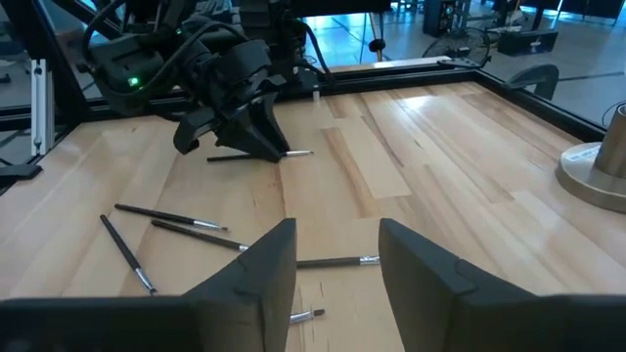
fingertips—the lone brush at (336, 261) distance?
approximately 0.161 m
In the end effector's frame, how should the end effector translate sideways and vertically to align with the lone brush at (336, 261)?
right: 0.011 m and down: 0.101 m
